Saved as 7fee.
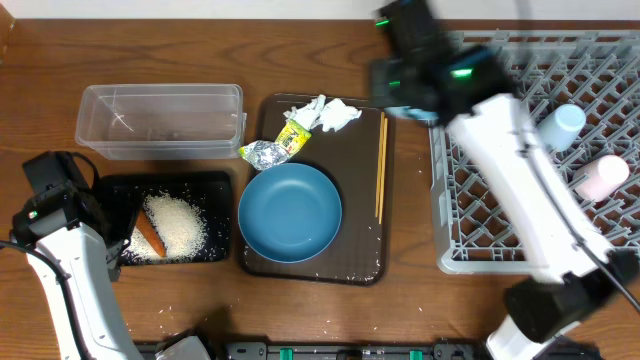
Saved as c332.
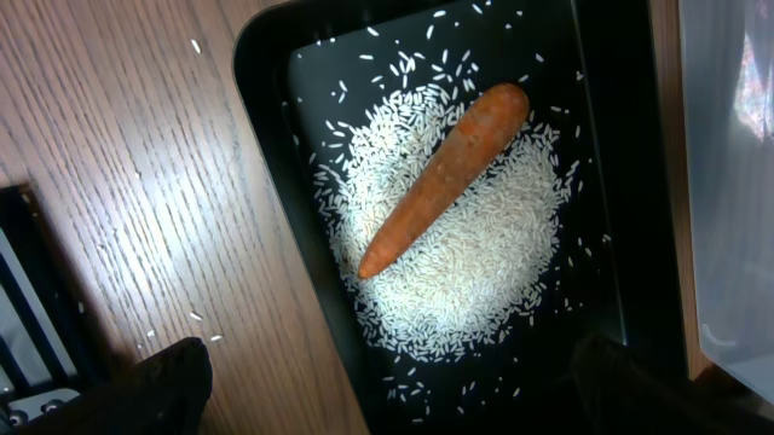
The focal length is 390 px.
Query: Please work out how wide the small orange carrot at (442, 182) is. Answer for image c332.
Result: I'd say 23 millimetres.
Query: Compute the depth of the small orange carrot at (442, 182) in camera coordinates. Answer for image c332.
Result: It's roughly 200 millimetres from the lens.
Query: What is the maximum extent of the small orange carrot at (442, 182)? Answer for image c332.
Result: Estimated 123 millimetres.
